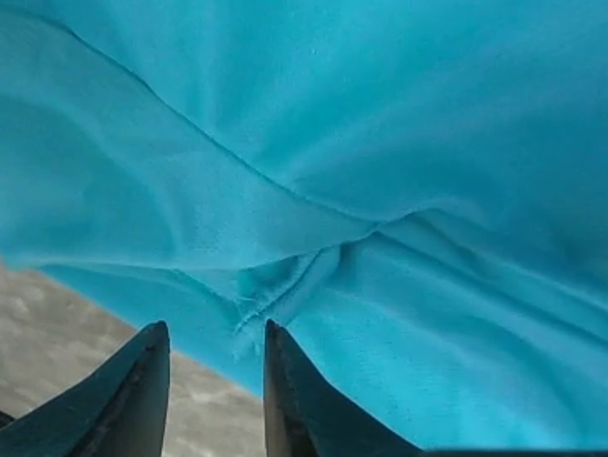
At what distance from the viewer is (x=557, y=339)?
0.590 ft

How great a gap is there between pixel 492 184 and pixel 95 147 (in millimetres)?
108

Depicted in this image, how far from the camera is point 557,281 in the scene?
164 mm

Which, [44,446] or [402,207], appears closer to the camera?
[44,446]

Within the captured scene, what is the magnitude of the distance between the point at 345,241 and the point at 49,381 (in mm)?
221

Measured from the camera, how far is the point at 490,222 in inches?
6.46

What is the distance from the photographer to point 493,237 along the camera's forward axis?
0.17m

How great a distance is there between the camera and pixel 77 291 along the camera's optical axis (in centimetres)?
25.3

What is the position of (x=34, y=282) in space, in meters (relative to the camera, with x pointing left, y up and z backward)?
(0.120, -0.024, -0.280)

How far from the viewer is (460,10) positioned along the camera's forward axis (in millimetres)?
141

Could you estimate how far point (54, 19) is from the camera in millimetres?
178

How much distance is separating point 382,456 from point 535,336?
118mm

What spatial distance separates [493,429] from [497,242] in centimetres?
7.4

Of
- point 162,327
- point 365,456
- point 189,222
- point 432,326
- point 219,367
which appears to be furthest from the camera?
point 219,367

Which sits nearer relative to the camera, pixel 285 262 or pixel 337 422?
pixel 337 422

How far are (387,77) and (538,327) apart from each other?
3.14 inches

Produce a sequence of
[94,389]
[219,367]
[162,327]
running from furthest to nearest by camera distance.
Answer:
[219,367]
[162,327]
[94,389]

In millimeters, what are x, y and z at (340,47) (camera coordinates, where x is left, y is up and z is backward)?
(-8, 40, -149)

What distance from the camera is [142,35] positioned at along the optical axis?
164mm

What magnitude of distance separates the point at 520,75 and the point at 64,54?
11.7cm

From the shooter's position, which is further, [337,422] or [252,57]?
[252,57]

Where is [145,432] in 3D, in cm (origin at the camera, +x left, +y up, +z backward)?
(2.8, -3.6, -11.1)

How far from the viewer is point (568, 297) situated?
0.556 ft
